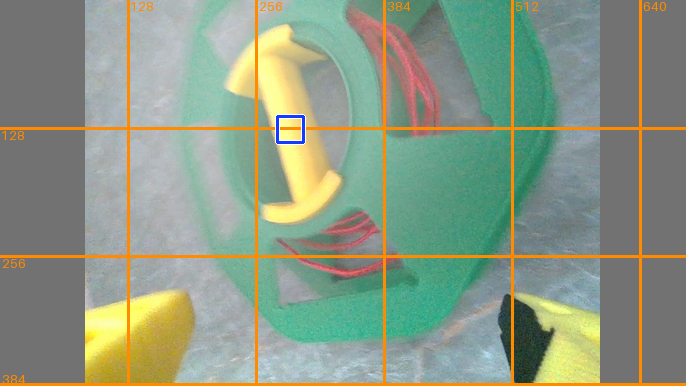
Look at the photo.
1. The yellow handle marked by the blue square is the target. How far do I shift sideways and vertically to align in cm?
left: 3.0cm, up: 2.7cm
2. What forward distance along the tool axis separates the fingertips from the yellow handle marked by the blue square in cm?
10.8cm
